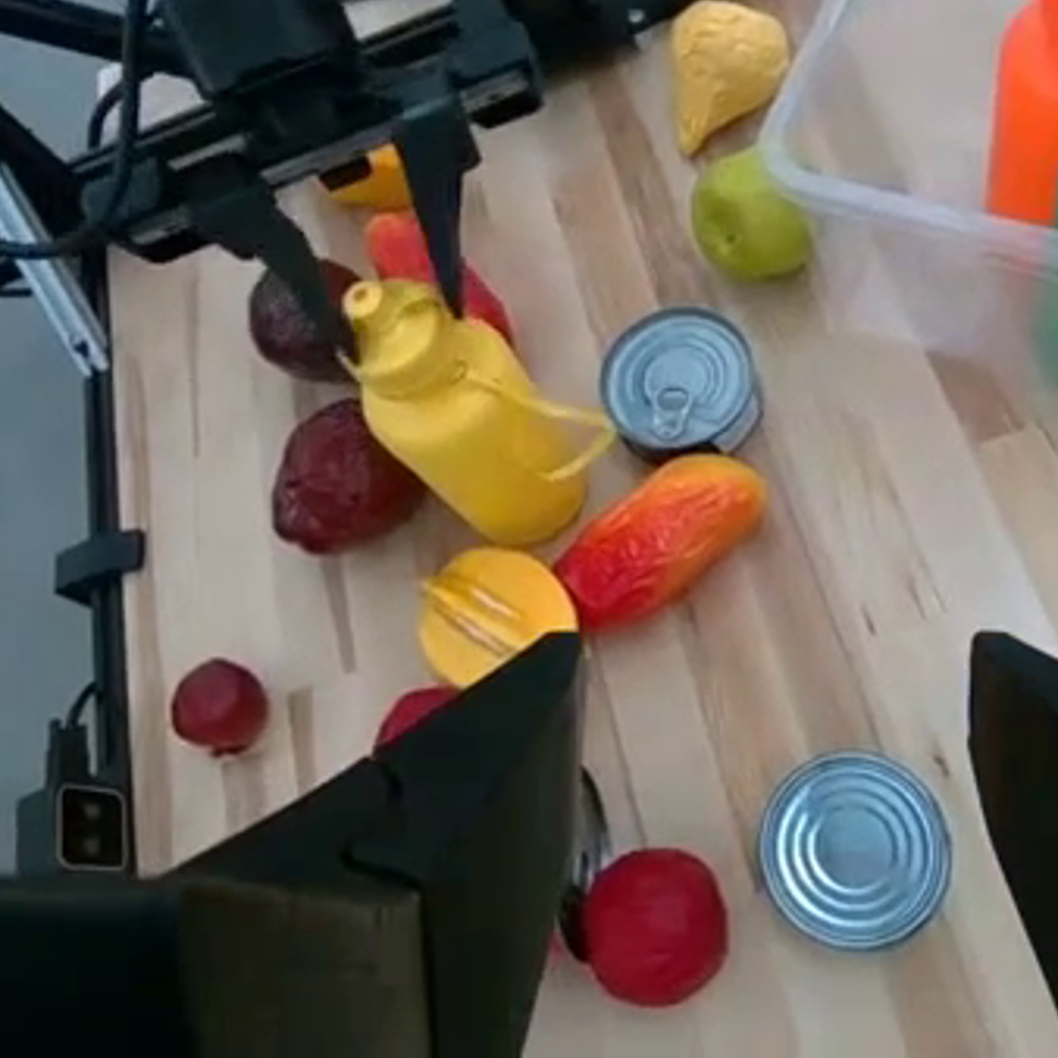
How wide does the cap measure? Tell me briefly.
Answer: The true width of the cap is 34 mm.
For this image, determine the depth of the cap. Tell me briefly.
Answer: The cap appears at a camera distance of 406 mm.
